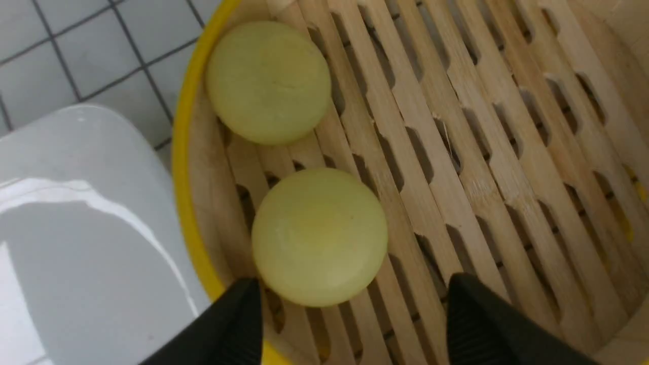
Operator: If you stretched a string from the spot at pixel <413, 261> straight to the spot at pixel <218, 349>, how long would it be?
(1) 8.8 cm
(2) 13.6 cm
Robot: (2)
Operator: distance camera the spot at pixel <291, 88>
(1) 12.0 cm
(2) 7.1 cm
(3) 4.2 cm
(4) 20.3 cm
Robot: (4)
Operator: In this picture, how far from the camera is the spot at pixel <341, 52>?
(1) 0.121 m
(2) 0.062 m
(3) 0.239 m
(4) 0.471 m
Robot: (3)
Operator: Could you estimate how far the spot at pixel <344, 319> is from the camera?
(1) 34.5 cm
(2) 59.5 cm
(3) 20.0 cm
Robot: (3)
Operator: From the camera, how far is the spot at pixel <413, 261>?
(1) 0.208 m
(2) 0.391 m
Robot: (1)
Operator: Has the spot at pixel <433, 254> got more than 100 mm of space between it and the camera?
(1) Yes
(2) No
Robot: (1)
